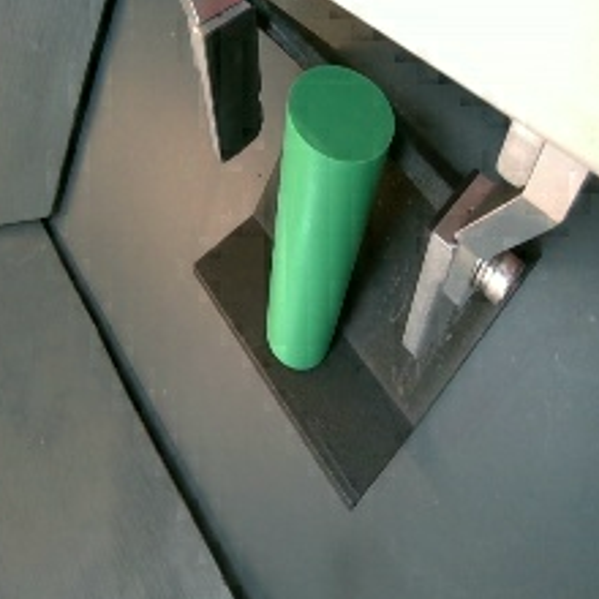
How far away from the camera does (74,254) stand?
35.1cm

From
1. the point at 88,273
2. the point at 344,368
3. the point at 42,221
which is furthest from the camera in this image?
the point at 42,221

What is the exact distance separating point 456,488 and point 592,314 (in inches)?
3.14

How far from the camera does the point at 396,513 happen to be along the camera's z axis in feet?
0.69

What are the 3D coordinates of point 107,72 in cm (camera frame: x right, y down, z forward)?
(-14.0, -12.4, 30.8)

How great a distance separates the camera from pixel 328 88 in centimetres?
12.9

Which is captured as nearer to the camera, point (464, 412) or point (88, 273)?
point (464, 412)

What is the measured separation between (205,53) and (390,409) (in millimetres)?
137

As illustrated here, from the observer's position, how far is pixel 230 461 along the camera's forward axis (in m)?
0.27

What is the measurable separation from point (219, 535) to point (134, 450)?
2.92 inches

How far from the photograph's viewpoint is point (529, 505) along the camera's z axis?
6.94 inches

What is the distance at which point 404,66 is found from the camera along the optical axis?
0.629ft

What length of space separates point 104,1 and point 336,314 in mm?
246

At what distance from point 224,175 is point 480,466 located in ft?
0.59

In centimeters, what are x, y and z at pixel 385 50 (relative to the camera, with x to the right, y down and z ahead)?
(4.0, -8.6, 19.6)

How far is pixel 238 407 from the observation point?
0.865 ft

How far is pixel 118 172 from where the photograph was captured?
0.31 metres

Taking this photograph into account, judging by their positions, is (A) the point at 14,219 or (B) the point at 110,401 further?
(A) the point at 14,219

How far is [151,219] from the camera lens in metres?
0.29

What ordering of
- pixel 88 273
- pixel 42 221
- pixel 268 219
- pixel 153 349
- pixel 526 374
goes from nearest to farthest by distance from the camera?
pixel 526 374, pixel 268 219, pixel 153 349, pixel 88 273, pixel 42 221

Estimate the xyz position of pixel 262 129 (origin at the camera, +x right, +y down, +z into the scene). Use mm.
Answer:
(-20, -71, 236)

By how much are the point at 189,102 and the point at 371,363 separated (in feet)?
0.55

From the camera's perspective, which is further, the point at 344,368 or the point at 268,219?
the point at 268,219
